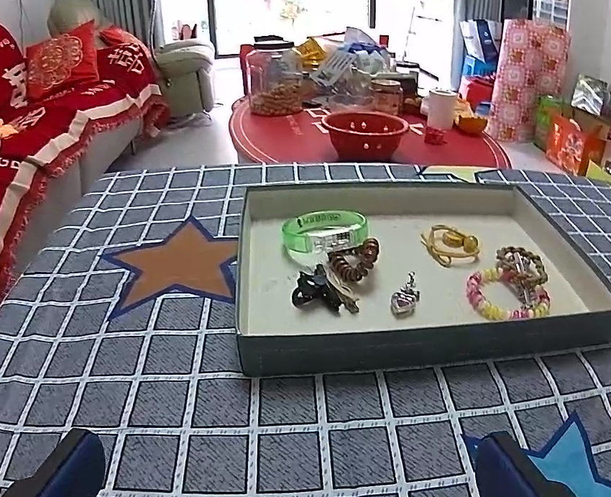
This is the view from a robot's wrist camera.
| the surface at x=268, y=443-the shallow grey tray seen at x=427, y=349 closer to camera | the surface at x=268, y=443 |
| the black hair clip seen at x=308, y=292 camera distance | 31.5 cm |
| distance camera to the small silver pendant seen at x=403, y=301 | 31.7 cm |
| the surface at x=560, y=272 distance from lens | 36.4 cm |
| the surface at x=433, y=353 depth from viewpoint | 26.7 cm |
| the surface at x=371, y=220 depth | 42.9 cm |
